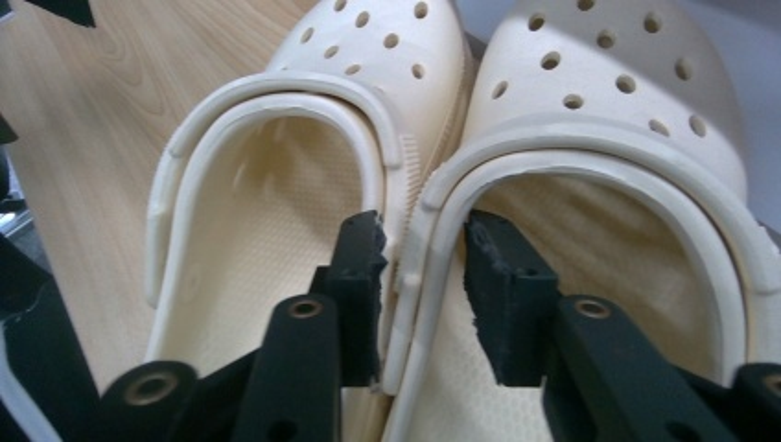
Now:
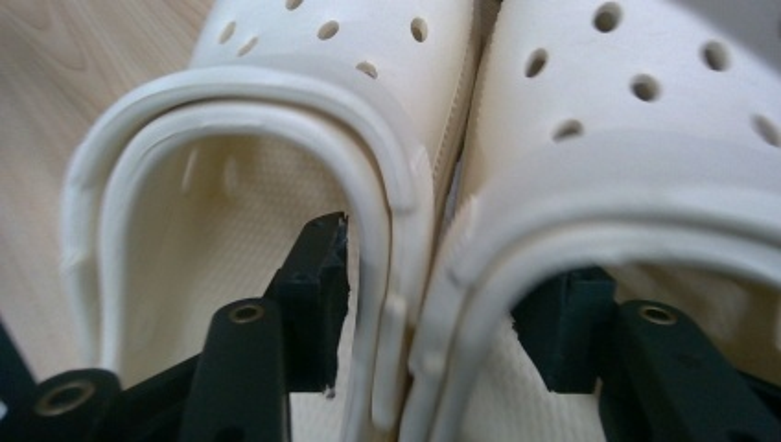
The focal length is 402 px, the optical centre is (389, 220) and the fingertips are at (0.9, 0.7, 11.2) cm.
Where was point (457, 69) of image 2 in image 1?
[448, 101]
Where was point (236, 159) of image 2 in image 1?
[274, 175]
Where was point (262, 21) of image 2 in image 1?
[308, 64]
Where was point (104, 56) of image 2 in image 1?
[179, 104]
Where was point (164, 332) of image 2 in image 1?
[205, 298]
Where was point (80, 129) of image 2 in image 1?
[152, 155]
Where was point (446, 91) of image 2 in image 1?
[438, 114]
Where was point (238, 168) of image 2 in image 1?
[275, 181]
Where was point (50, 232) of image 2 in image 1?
[116, 234]
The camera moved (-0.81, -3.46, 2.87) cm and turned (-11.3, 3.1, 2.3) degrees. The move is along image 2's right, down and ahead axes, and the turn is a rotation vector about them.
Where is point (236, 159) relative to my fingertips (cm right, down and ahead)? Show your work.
Same point in image 1: (274, 175)
Lens distortion: small
Without the rotation = (274, 175) rotated by (11.3, -3.1, -2.3) degrees = (241, 96)
Shift in y = 96 − 159 = -63 px
Pixels from centre = 96 − 220 = -124 px
Depth = (focal length × move down − pixels from centre × move ahead) / shift = (402 × (-3.46) − (-124) × 2.87) / (-63) = (-1390.92 − (-355.88)) / (-63) = -1035.04 / (-63) = 16.4 cm
Right of the camera = (x − centre x) × depth / focal length = (236 − 389) × 16.4 / 402 = -6.2 cm
Down from the camera = (y − centre y) × depth / focal length = (159 − 220) × 16.4 / 402 = -2.5 cm
From the fingertips = (right, down, depth) − fingertips = (-6.2, -2.5, 16.4) − (0.9, 0.7, 11.2) = (-7.1, -3.2, 5.2) cm
Between the fingers? no
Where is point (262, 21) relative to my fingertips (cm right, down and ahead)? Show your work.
Same point in image 1: (308, 64)
Lens distortion: small
Without the rotation = (308, 64) rotated by (11.3, -3.1, -2.3) degrees = (266, -35)
Shift in y = -35 − 21 = -56 px
Pixels from centre = -35 − 220 = -255 px
Depth = (focal length × move down − pixels from centre × move ahead) / shift = (402 × (-3.46) − (-255) × 2.87) / (-56) = (-1390.92 − (-731.85)) / (-56) = -659.07 / (-56) = 11.8 cm
Right of the camera = (x − centre x) × depth / focal length = (262 − 389) × 11.8 / 402 = -3.7 cm
Down from the camera = (y − centre y) × depth / focal length = (21 − 220) × 11.8 / 402 = -5.8 cm
From the fingertips = (right, down, depth) − fingertips = (-3.7, -5.8, 11.8) − (0.9, 0.7, 11.2) = (-4.6, -6.5, 0.6) cm
Between the fingers? no
